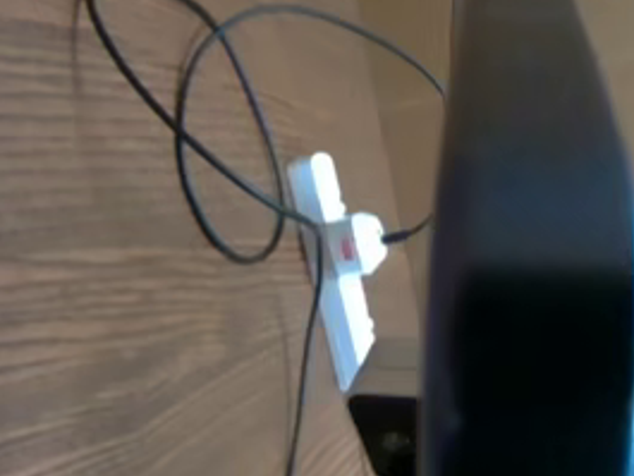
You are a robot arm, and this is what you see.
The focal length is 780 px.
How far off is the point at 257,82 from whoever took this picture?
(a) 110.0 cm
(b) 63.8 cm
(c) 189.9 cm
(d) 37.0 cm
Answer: b
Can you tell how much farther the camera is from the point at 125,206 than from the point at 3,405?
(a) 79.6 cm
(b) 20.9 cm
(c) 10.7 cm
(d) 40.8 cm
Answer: c
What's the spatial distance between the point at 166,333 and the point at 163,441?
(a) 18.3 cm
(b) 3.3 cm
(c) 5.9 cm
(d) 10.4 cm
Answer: c
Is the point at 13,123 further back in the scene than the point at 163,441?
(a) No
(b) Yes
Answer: a
